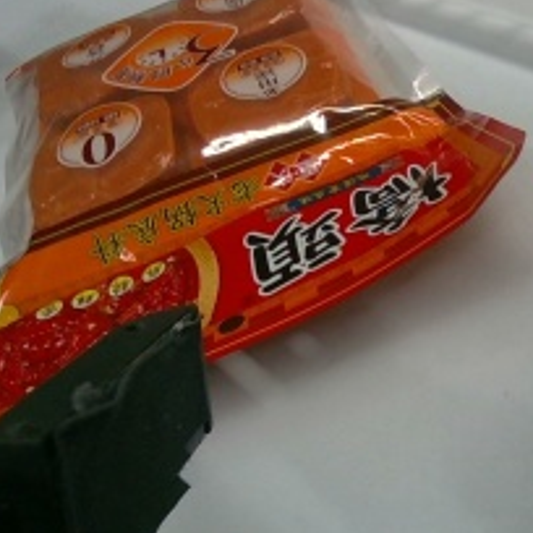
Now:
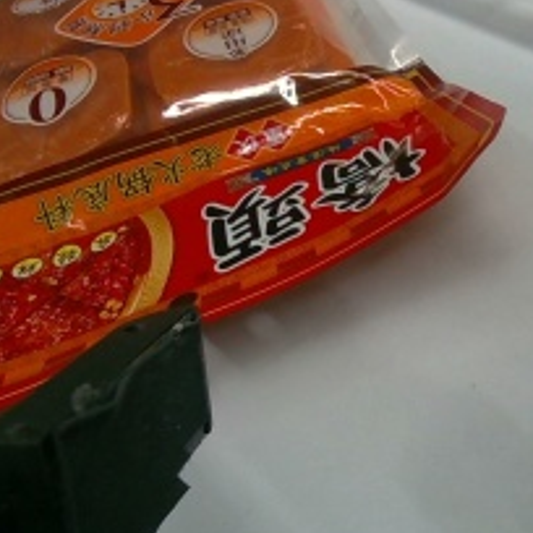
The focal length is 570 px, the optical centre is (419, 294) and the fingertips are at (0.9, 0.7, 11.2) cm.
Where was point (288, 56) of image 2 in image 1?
[318, 92]
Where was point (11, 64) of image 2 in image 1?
[64, 112]
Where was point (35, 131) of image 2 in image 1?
[88, 173]
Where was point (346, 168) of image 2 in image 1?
[376, 194]
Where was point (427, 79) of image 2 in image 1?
[448, 108]
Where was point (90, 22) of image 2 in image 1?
[133, 70]
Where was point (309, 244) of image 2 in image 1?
[346, 266]
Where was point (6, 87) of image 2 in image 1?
[60, 134]
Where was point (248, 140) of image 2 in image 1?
[283, 172]
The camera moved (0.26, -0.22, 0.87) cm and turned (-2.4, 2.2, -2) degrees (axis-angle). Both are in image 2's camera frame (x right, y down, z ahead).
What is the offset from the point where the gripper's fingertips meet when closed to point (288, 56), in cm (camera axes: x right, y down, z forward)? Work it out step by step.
Match in image 1: (318, 92)
Lens distortion: small
Corrected for the turn = (318, 92) rotated by (2.4, -2.2, 2) degrees = (301, 59)
Shift in x = 301 - 288 = 13 px
Pixels from centre = 301 - 419 = -118 px
Depth = (focal length * move right - pixels from centre * move ahead) / shift = (570 * 0.26 - (-118) * 0.87) / 13 = (148.2 - (-102.66)) / 13 = 250.86 / 13 = 19.3 cm
Right of the camera = (x - centre x) * depth / focal length = (288 - 419) * 19.3 / 570 = -4.4 cm
Down from the camera = (y - centre y) * depth / focal length = (56 - 294) * 19.3 / 570 = -8.1 cm
Offset = (right, down, depth) - fingertips = (-4.4, -8.1, 19.3) - (0.9, 0.7, 11.2) = (-5.3, -8.8, 8.1) cm
Is that point where the fingertips would close? no
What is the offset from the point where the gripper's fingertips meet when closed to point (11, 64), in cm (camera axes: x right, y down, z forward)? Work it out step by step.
Match in image 1: (64, 112)
Lens distortion: small
Corrected for the turn = (64, 112) rotated by (2.4, -2.2, 2) degrees = (34, 67)
Shift in x = 34 - 11 = 23 px
Pixels from centre = 34 - 419 = -385 px
Depth = (focal length * move right - pixels from centre * move ahead) / shift = (570 * 0.26 - (-385) * 0.87) / 23 = (148.2 - (-334.95)) / 23 = 483.15 / 23 = 21.0 cm
Right of the camera: about -15.2 cm
Down from the camera: about -8.6 cm
Offset = (right, down, depth) - fingertips = (-15.2, -8.6, 21.0) - (0.9, 0.7, 11.2) = (-16.1, -9.3, 9.8) cm
Is that point where the fingertips would close? no
